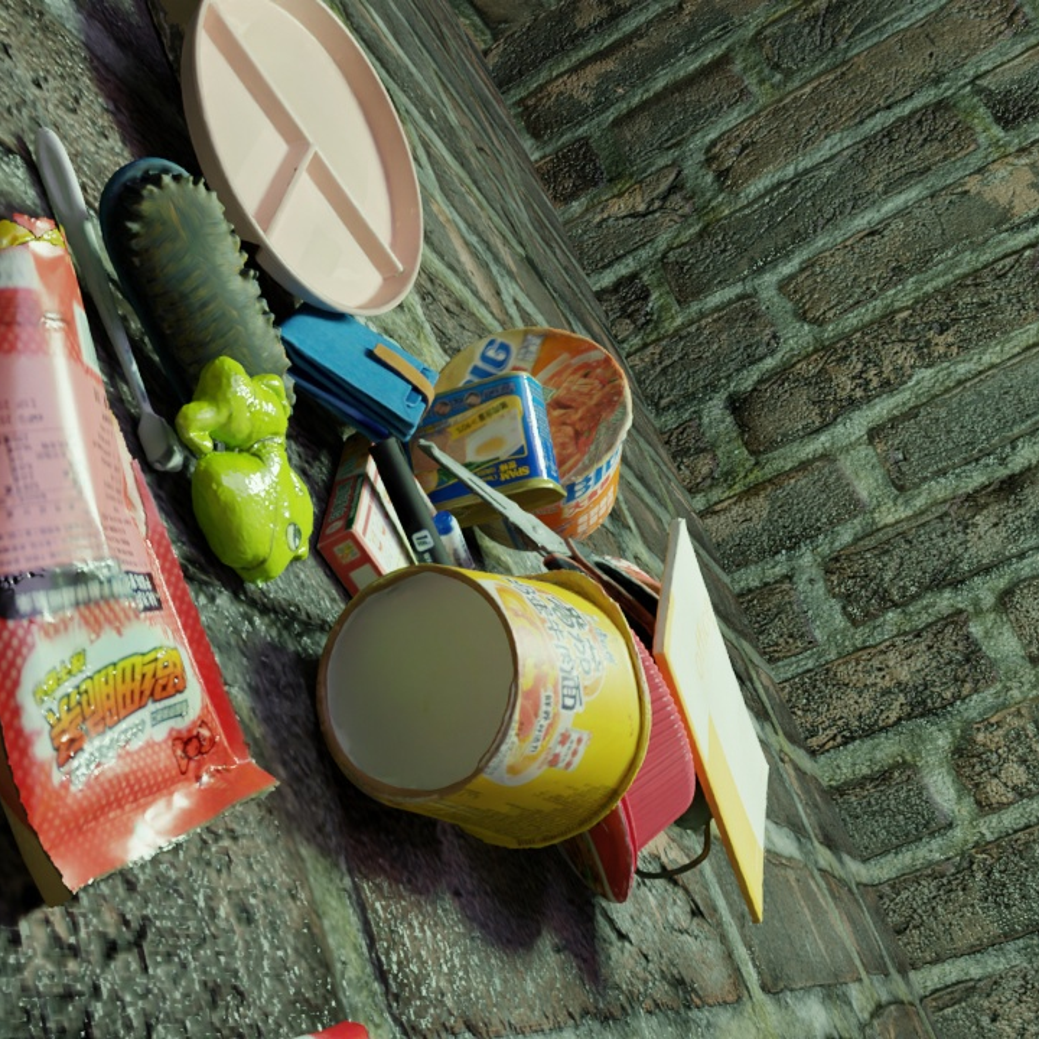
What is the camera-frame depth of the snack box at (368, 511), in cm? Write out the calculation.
Opposite edges: (353, 435), (423, 562)
True span across the line of sight ≈ 8.6 cm
Apparent span = √((423 - 353)² + (562 - 435)²) = 145 px
Focal length ≈ 1320 px
Distance = focal length × true span / apparent span = 1320 × 8.6 / 145 = 78.3 cm
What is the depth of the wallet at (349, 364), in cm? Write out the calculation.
Opposite edges: (281, 324), (422, 417)
True span across the line of sight ≈ 10.5 cm
Apparent span = √((422 - 281)² + (417 - 324)²) = 169 px
Distance = focal length × true span / apparent span = 1320 × 10.5 / 169 = 82.0 cm
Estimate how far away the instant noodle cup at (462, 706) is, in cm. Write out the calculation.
Opposite edges: (318, 706), (650, 706)
True span across the line of sight ≈ 15.7 cm
Apparent span = 650 - 318 = 332 px
Distance = focal length × true span / apparent span = 1320 × 15.7 / 332 = 62.4 cm
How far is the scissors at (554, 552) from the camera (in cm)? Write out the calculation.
Opposite edges: (415, 440), (654, 629)
True span across the line of sight ≈ 18.9 cm
Apparent span = √((654 - 415)² + (629 - 440)²) = 305 px
Distance = focal length × true span / apparent span = 1320 × 18.9 / 305 = 81.8 cm
